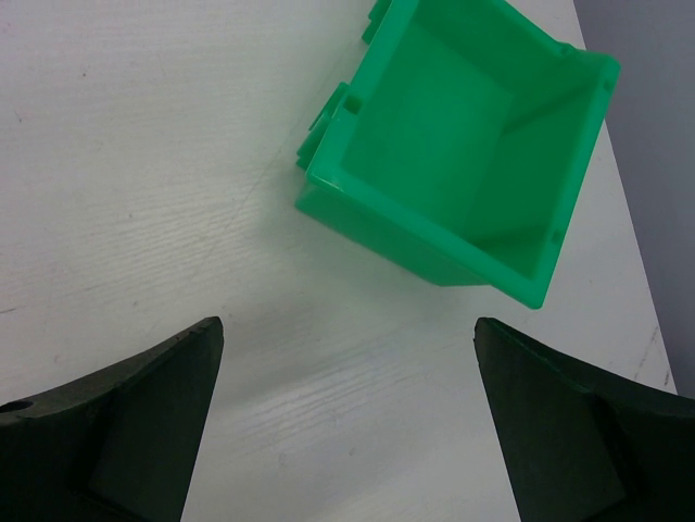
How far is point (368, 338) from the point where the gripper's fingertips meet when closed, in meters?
0.09

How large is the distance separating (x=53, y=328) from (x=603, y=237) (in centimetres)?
33.9

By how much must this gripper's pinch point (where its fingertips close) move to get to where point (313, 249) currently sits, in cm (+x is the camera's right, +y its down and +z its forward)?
(-2.2, -2.8, 8.0)

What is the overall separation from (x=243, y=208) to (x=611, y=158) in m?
0.27

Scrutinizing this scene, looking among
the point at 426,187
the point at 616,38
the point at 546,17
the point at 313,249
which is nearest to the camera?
the point at 313,249

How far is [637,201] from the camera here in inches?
14.12

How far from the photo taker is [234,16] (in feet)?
0.73

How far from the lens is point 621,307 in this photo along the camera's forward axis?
0.31 m

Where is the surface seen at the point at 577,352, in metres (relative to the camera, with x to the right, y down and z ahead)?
(0.151, 0.058, 0.291)

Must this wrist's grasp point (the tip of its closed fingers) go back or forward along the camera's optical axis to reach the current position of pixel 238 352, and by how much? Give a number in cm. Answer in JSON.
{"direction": "forward", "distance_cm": 6.3}

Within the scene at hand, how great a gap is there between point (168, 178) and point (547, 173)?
186mm

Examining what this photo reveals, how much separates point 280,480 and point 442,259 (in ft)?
0.45

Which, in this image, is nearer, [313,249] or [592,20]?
[313,249]

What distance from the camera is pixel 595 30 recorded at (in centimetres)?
35.1

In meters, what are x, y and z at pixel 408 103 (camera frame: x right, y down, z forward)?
(0.031, -0.098, 0.254)

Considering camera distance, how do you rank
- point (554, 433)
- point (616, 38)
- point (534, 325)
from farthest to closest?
point (616, 38) → point (534, 325) → point (554, 433)

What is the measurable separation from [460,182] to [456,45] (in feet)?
0.28

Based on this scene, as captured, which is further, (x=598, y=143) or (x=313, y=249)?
(x=598, y=143)

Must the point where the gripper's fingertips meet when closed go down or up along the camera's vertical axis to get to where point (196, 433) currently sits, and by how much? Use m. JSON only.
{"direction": "down", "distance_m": 0.030}

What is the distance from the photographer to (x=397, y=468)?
23.9cm

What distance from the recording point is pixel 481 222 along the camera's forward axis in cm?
24.5

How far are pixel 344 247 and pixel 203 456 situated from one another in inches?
4.96

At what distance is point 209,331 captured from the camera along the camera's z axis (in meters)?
0.14

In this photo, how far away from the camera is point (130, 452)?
8.7 centimetres

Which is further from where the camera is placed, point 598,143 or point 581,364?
point 598,143

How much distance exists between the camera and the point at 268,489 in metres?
0.21

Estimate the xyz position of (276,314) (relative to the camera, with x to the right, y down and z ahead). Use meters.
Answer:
(-0.041, 0.024, 0.221)
